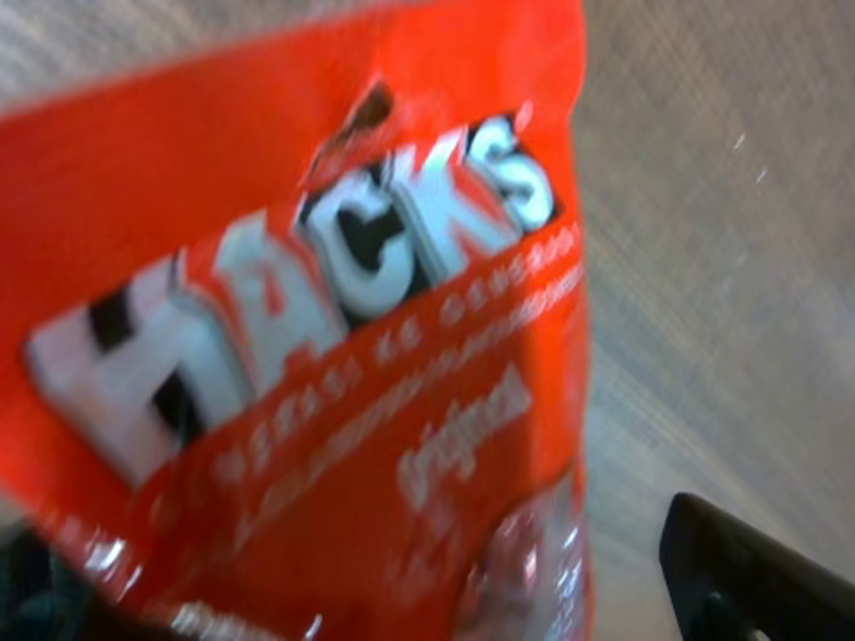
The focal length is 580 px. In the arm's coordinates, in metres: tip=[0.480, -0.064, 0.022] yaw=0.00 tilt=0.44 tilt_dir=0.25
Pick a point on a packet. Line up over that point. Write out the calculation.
Packet: pixel (227, 269)
Where the gripper would land: (309, 434)
Error right in the image ≈ -0.016 m
Error up in the image ≈ 0.039 m
Image right, in the arm's axes = (cos(yaw), sin(yaw)) = (cos(0.00), sin(0.00)) = (1.000, 0.000)
Image up, in the arm's axes = (-sin(yaw), cos(yaw)) = (0.000, 1.000)
Move = error right × image right + error up × image up = -0.016 × (1.000, 0.000) + 0.039 × (0.000, 1.000) = (-0.016, 0.039) m
Goal = tip + move = (0.480, -0.064) + (-0.016, 0.039) = (0.464, -0.025) m
Length of the move = √((-0.016)² + 0.039²) = 0.042 m
Lined up to begin with (within 0.02 m)? 0.042 ≥ 0.02, so no
